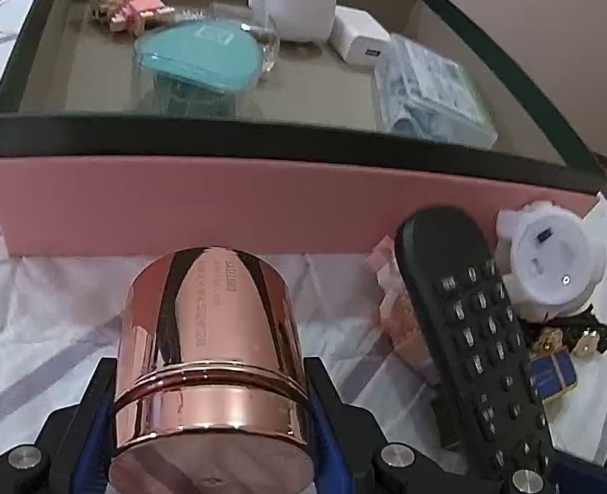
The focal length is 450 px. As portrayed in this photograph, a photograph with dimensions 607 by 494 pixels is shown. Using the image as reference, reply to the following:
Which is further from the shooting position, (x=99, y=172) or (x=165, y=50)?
(x=165, y=50)

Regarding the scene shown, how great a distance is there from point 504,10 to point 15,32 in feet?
5.960

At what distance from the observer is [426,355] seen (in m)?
0.158

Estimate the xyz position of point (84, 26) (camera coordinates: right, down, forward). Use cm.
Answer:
(-12.6, -13.6, 22.8)

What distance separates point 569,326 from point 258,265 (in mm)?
170

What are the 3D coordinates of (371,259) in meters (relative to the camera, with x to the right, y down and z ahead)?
(0.029, 0.005, 0.189)

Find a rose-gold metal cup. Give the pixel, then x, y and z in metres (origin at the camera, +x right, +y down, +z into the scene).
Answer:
(210, 380), at (-0.017, 0.025, 0.082)

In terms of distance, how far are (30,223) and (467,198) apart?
161 millimetres

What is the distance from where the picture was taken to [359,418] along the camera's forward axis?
0.307ft

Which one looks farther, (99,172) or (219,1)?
(219,1)

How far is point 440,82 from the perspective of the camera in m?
0.244

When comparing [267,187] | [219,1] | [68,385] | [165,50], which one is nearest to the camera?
[68,385]

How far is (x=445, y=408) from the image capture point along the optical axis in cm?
15.2

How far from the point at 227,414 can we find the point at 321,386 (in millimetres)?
31

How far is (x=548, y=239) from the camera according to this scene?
0.548 ft

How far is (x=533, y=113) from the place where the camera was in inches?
9.98

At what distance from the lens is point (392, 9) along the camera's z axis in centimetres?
34.4

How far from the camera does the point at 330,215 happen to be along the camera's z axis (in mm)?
163

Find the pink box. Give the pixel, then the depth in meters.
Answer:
(291,210), 0.155 meters
